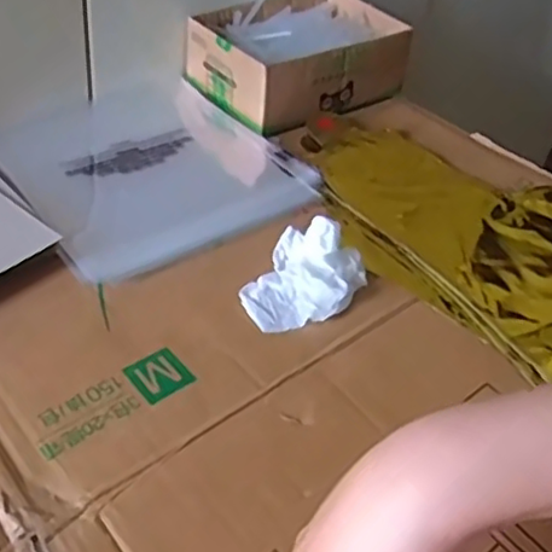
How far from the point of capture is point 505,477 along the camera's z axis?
0.750 feet

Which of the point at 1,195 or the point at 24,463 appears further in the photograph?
the point at 1,195

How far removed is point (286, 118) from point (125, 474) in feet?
1.224

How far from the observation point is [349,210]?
59.7 cm

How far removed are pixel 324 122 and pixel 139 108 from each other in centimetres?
18.8

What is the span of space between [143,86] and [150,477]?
45.0cm

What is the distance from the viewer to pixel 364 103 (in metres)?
0.752

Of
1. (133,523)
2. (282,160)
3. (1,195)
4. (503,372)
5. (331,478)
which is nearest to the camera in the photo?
(133,523)

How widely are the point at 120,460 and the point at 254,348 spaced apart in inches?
4.49

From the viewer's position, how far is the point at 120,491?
39.7 cm

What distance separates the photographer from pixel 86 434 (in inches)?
16.59

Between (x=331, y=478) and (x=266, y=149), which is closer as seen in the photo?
(x=331, y=478)

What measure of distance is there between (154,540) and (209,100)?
0.447 metres

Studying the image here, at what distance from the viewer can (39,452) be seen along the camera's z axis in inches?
16.20

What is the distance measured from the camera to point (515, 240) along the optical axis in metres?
0.584

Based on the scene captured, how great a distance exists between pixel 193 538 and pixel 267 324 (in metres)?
0.152

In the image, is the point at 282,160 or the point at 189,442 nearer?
the point at 189,442

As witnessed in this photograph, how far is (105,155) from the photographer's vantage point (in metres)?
0.621

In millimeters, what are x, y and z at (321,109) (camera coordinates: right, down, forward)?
(43, -157, 692)

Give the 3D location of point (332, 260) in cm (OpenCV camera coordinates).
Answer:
(3.9, -1.1, 51.5)

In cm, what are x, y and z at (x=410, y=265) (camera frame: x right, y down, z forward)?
(10.0, -0.9, 55.7)

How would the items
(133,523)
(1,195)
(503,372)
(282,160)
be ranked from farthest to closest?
1. (282,160)
2. (1,195)
3. (503,372)
4. (133,523)

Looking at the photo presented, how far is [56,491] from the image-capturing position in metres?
0.395
